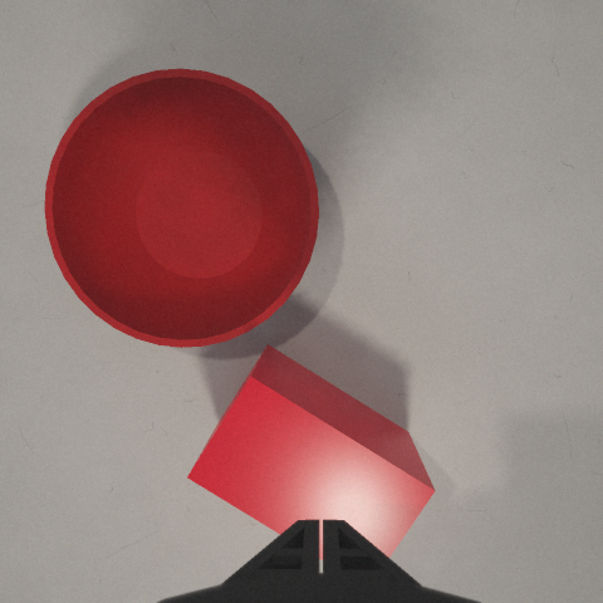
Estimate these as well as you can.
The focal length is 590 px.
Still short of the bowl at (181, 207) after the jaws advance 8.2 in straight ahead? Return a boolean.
False

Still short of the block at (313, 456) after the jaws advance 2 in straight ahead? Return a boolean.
True

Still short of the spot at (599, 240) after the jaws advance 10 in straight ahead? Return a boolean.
False

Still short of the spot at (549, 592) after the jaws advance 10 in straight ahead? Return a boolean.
False

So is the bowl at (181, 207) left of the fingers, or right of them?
Left.

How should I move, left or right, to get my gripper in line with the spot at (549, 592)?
Right.

